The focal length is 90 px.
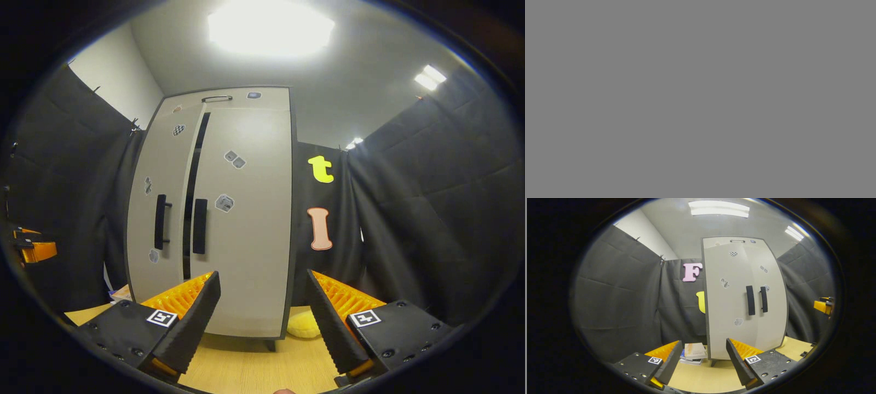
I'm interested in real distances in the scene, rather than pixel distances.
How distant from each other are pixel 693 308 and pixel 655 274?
83.1 cm

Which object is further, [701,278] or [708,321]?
[701,278]

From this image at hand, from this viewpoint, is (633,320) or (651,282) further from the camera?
(651,282)

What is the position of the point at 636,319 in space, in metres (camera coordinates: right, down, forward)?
(-0.710, 0.284, 0.726)

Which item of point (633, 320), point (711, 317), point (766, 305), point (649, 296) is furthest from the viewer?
point (649, 296)

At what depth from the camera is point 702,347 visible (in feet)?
2.918

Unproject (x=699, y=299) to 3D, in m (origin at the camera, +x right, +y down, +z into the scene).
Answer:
(-0.018, 0.029, 1.170)

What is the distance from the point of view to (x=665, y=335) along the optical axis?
3.591ft

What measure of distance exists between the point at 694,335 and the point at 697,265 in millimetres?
1232

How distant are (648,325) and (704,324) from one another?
758mm

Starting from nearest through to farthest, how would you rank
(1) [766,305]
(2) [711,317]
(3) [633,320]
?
(1) [766,305], (2) [711,317], (3) [633,320]

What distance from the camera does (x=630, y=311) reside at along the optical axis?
67.0 centimetres

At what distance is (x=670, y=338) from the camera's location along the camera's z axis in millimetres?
1101

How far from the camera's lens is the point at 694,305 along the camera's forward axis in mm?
1184

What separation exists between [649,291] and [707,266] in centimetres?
87.5

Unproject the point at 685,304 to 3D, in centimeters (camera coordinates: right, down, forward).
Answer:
(-21.8, 11.1, 118.4)

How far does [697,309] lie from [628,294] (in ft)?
2.944

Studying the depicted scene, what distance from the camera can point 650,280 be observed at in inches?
41.10

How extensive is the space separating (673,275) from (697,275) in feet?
1.185

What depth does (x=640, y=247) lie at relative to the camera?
788mm

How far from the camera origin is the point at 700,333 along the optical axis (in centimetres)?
115.0

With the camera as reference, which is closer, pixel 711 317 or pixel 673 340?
pixel 711 317
